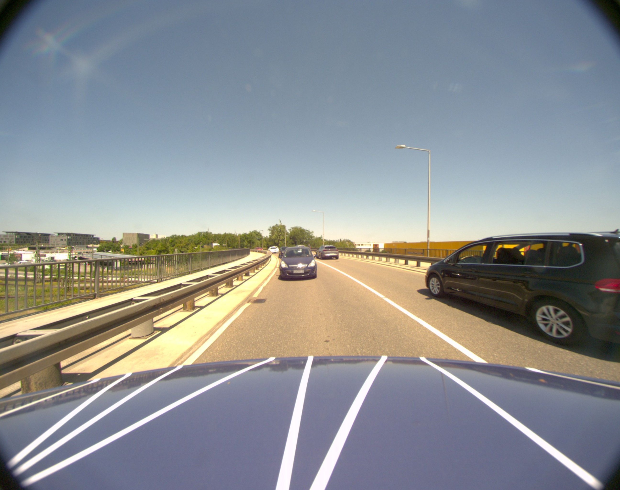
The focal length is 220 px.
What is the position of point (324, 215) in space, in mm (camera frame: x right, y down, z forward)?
(2805, -6626, 45926)

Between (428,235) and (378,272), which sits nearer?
(378,272)

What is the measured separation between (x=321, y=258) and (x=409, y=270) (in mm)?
13309

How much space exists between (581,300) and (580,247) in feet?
2.65

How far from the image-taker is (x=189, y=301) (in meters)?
4.38

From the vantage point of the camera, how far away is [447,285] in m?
5.42

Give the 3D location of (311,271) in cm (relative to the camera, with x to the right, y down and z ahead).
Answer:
(1, 102, 929)

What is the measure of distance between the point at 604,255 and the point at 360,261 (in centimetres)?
1733

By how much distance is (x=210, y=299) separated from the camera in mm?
5897

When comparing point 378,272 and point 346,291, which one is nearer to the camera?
point 346,291

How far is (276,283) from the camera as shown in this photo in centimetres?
950

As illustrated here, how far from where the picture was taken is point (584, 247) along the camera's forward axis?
3030 mm

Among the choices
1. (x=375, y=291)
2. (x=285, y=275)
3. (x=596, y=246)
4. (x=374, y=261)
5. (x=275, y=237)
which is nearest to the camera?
(x=596, y=246)

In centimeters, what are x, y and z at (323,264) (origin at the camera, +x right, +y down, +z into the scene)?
(98, 142, 1814)

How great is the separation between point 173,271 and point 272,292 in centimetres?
438

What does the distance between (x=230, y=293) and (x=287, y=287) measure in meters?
2.29

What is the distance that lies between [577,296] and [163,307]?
5.79 m

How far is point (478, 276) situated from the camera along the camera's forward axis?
4.38m

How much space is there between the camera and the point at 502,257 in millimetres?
4190

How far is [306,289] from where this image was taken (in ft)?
27.1

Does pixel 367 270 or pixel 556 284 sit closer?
pixel 556 284

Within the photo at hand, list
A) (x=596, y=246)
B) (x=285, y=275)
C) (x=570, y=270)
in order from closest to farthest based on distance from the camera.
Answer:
(x=596, y=246) < (x=570, y=270) < (x=285, y=275)

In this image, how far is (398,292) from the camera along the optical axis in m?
7.38
